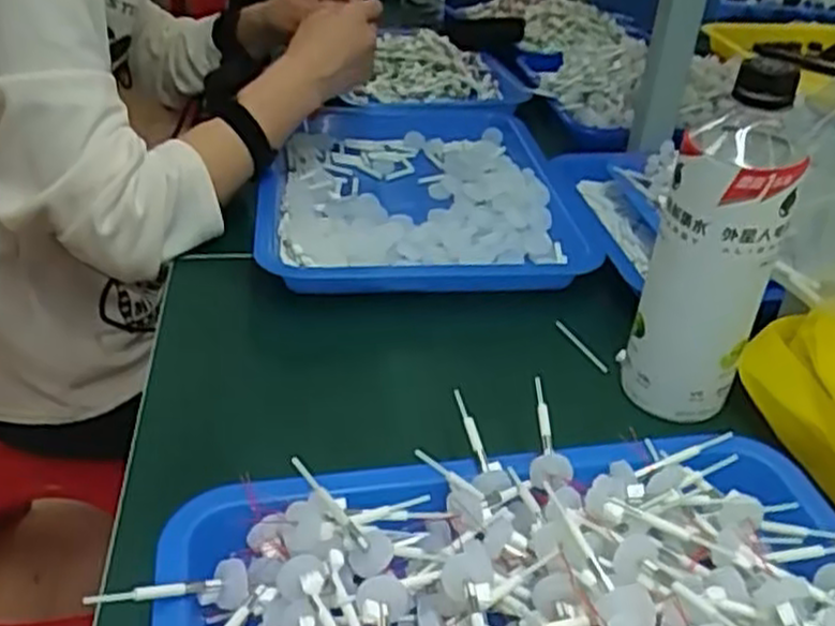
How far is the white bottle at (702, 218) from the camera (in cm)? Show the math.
Edge pixels: (775, 61), (655, 417)
Actual size ≈ 21.8 cm
Size in the image = √((775 - 655)² + (417 - 61)²) = 376 px
Focal length ≈ 810 px
Depth = focal length × actual size / size in the image = 810 × 21.8 / 376 = 47.0 cm
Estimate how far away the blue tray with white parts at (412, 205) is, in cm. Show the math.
Edge pixels: (253, 253), (606, 253)
Actual size ≈ 31.7 cm
Size in the image = 606 - 253 = 353 px
Depth = focal length × actual size / size in the image = 810 × 31.7 / 353 = 72.7 cm
